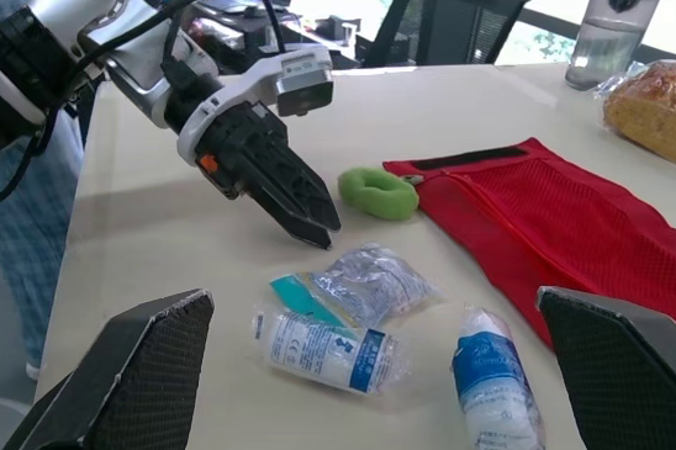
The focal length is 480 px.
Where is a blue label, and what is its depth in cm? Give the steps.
Pixel: (485, 355)
Edge pixels: (452, 365), (519, 359)
Apparent size = sqrt((519 - 452)**2 + (365 - 359)**2) = 67 px
True size ~ 3.4 cm
Depth = focal length * true size / apparent size = 480 * 3.4 / 67 = 24.4 cm
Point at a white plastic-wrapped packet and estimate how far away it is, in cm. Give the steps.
Pixel: (492, 388)
Edge pixels: (465, 418), (534, 403)
Apparent size = sqrt((534 - 465)**2 + (418 - 403)**2) = 71 px
True size ~ 3.4 cm
Depth = focal length * true size / apparent size = 480 * 3.4 / 71 = 23.0 cm
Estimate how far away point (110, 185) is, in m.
0.420
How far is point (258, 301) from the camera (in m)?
0.316
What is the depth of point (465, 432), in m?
0.248
